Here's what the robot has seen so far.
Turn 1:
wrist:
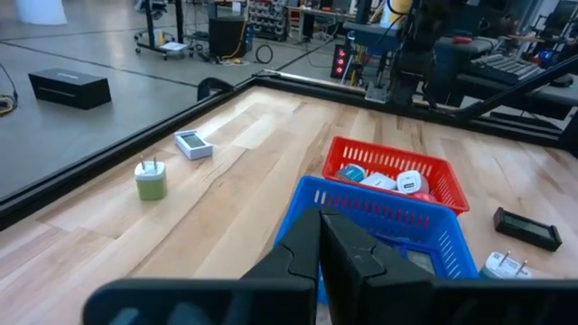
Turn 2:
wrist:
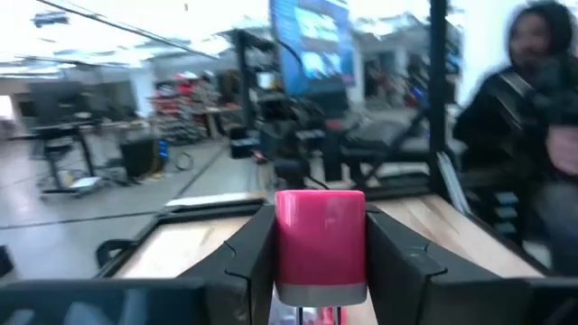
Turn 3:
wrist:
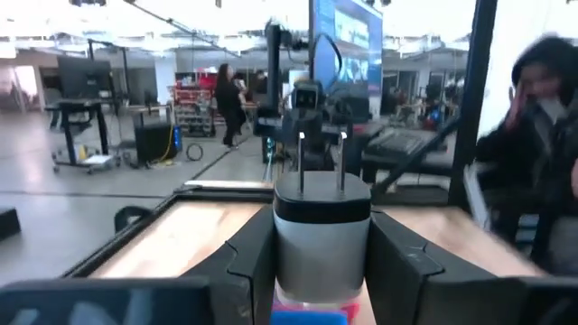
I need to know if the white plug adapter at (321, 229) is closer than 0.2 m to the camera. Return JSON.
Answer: {"result": true}
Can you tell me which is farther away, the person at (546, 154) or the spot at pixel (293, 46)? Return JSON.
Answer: {"result": "spot at pixel (293, 46)"}
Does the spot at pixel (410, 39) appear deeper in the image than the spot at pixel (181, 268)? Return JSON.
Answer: {"result": true}
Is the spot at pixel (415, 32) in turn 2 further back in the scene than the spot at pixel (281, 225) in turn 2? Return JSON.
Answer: {"result": true}
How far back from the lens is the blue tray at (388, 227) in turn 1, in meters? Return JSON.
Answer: {"result_m": 0.302}
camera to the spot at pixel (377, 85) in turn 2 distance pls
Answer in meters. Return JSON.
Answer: {"result_m": 4.571}
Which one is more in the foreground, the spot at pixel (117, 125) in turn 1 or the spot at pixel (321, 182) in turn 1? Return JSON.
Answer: {"result": "spot at pixel (321, 182) in turn 1"}
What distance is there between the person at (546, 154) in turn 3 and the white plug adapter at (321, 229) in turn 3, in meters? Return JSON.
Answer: {"result_m": 0.872}
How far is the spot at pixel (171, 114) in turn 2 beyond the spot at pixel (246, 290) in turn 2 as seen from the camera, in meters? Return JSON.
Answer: {"result_m": 5.076}
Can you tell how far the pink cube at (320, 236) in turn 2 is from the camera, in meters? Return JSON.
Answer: {"result_m": 0.087}
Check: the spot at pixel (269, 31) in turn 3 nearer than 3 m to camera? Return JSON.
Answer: {"result": true}
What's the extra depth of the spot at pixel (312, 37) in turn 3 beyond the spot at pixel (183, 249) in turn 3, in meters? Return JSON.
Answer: {"result_m": 0.463}
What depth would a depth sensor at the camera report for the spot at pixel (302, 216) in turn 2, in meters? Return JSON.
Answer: {"result_m": 0.088}
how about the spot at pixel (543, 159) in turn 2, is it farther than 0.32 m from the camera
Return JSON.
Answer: {"result": true}
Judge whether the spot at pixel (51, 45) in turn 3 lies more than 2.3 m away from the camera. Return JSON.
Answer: {"result": true}
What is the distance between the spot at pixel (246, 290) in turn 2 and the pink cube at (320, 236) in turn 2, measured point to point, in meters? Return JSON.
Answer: {"result_m": 0.035}
